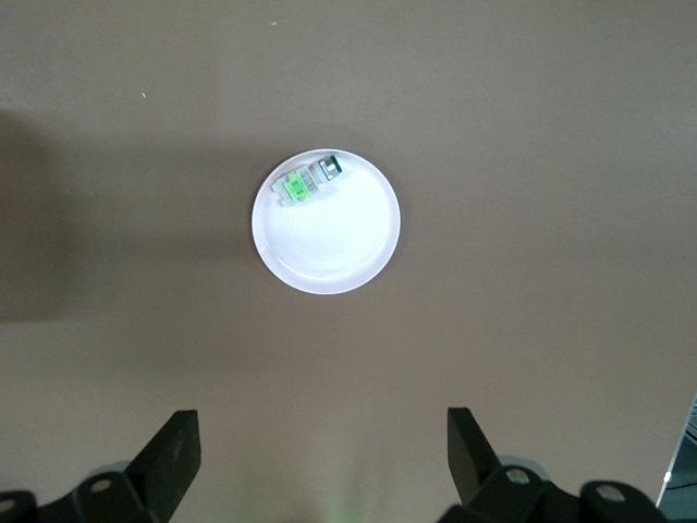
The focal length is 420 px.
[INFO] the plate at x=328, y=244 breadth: 18.5 cm
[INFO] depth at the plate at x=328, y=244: 54.6 cm
